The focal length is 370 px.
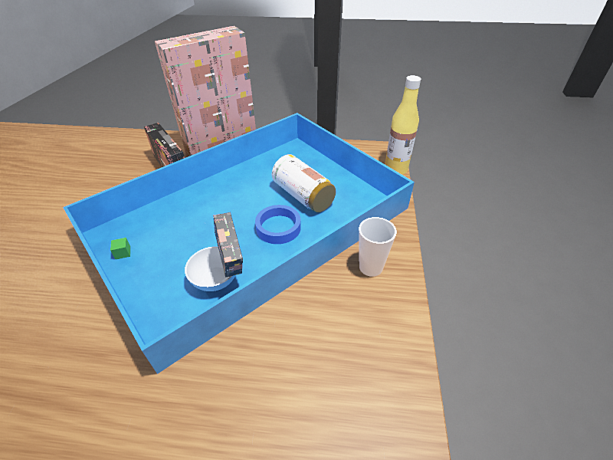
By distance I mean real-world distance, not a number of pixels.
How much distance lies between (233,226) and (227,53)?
17.64 inches

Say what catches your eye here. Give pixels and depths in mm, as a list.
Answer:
- box (162, 145): 878 mm
- jar (303, 183): 801 mm
- bowl (207, 270): 716 mm

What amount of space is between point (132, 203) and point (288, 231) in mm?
366

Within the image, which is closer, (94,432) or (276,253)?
(94,432)

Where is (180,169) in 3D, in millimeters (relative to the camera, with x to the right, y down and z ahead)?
(-293, -140, 868)

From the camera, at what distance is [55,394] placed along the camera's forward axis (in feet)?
1.836

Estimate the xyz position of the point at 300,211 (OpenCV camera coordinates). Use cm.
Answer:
(-1.3, -4.2, 84.0)

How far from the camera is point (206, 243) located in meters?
0.772

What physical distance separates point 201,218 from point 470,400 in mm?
1210

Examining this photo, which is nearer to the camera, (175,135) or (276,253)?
(276,253)

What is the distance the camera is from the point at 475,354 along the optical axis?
59.78 inches

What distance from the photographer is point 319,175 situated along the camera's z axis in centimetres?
81.0

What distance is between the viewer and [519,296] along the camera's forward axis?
67.60 inches

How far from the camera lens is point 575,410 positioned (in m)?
1.363

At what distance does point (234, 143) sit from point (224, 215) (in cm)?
35.3

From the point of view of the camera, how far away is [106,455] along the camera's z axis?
501mm

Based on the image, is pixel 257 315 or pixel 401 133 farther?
pixel 401 133

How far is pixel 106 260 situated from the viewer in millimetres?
742
